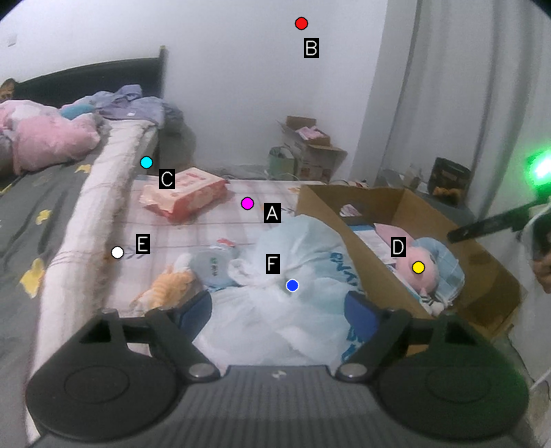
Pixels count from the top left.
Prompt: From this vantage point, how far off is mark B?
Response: From the lens, mark B is about 1.518 m away.

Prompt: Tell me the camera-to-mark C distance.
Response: The estimated depth of mark C from the camera is 1.033 m.

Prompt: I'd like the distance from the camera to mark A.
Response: Relative to the camera, mark A sits at a depth of 0.616 m.

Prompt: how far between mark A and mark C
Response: As the crow flies, mark A to mark C is 0.719 m.

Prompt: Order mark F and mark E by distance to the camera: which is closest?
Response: Of mark E and mark F, the one nearer the lens is mark F.

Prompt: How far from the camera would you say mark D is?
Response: The range from the camera to mark D is 0.370 m.

